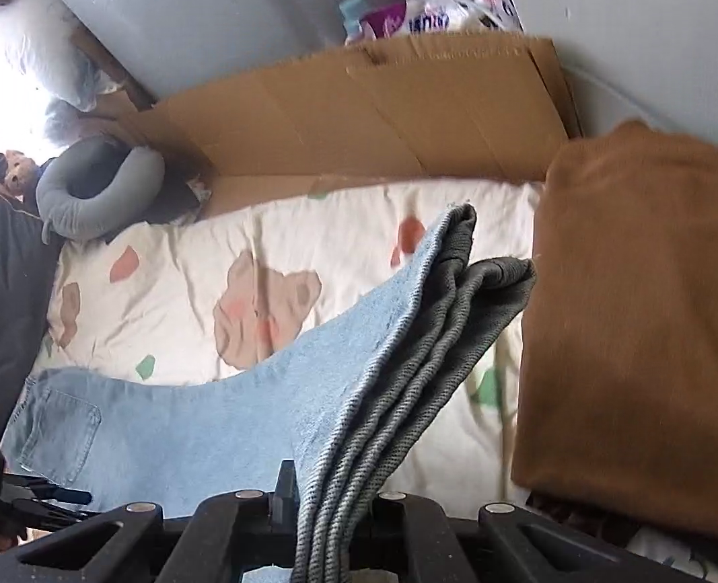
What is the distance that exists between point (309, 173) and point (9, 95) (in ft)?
2.368

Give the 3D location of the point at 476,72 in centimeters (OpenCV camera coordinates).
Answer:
(12.1, -22.4, 46.8)

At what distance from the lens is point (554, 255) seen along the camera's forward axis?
1.213 feet

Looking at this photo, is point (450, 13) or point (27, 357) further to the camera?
point (27, 357)

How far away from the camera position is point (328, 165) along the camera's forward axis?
816 millimetres

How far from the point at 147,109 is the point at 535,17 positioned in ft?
2.614

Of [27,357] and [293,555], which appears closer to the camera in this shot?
[293,555]

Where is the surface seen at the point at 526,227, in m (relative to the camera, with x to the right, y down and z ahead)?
(0.189, -0.075, 0.543)

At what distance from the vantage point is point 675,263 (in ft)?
1.060

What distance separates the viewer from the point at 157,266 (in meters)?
0.897

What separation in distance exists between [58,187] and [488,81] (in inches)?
36.81

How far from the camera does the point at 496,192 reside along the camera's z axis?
0.599 metres

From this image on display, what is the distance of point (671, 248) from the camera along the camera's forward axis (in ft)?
1.080

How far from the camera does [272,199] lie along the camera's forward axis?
0.894 meters

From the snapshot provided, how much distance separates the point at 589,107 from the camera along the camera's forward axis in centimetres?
47.3

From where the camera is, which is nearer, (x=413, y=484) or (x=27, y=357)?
(x=413, y=484)

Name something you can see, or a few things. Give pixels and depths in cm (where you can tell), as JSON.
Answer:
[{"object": "grey neck pillow", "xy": [98, 186], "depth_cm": 97.9}, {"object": "jeans", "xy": [206, 423]}, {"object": "folded brown garment", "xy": [675, 328], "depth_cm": 30.8}, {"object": "cream sheet", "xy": [191, 248], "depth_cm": 88.4}]

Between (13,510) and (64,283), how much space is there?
25.21 inches
